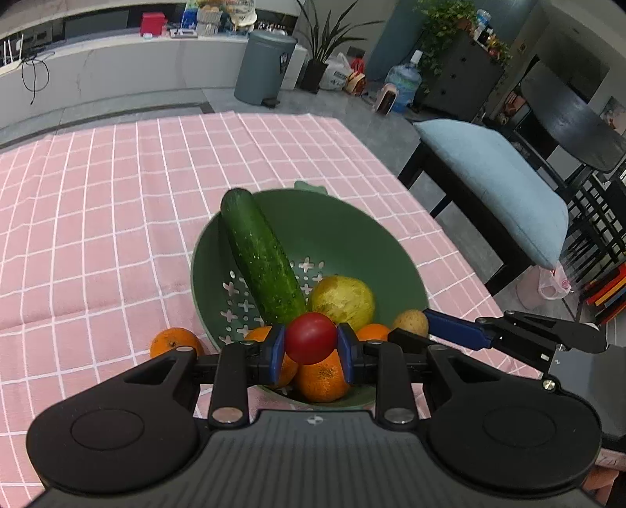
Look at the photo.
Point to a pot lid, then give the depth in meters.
I don't see a pot lid.
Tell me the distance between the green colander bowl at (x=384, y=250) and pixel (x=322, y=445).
~0.243 m
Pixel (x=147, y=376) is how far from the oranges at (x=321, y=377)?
~0.138 m
